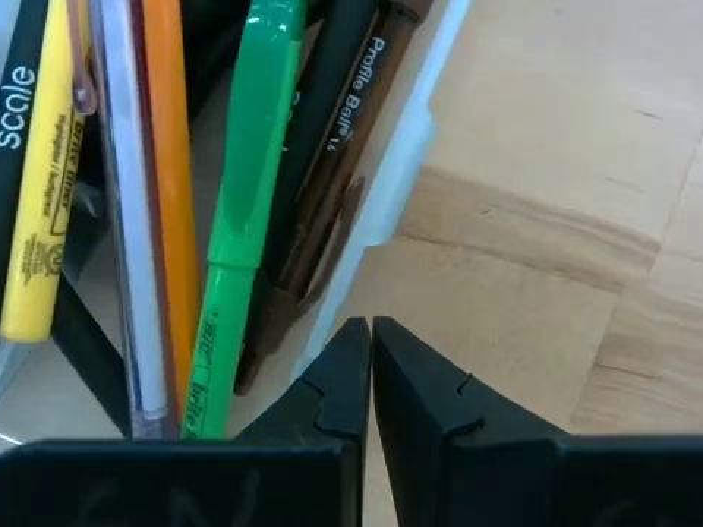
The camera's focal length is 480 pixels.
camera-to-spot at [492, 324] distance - 12.2 centimeters
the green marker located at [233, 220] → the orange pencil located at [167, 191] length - 1.4 centimeters
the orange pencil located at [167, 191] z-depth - 9.0 centimeters
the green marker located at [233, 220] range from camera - 9.3 centimeters
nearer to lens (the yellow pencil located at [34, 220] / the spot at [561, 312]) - the yellow pencil located at [34, 220]
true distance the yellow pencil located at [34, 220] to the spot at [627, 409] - 14.4 centimeters
